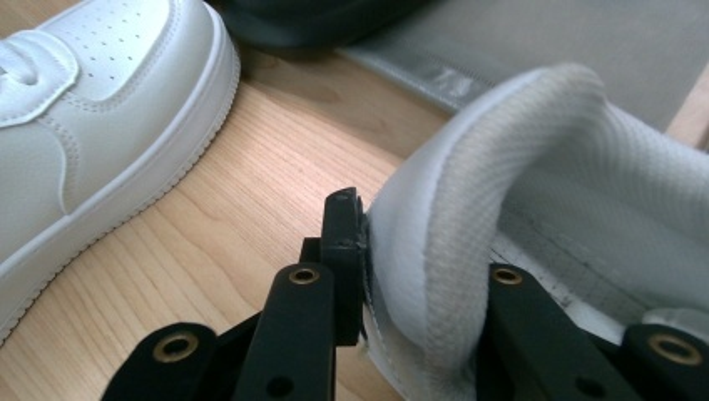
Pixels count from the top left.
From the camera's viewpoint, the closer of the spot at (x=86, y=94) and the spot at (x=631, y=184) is the spot at (x=631, y=184).
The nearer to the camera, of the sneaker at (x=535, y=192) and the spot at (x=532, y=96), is the spot at (x=532, y=96).
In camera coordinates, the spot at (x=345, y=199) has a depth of 10.2 cm.
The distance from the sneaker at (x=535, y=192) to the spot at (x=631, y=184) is 2.4 cm.
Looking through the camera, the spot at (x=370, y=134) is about 20.0 cm away.
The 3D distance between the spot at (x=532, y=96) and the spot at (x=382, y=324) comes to 6.0 cm.
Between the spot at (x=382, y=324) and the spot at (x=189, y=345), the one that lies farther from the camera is the spot at (x=382, y=324).
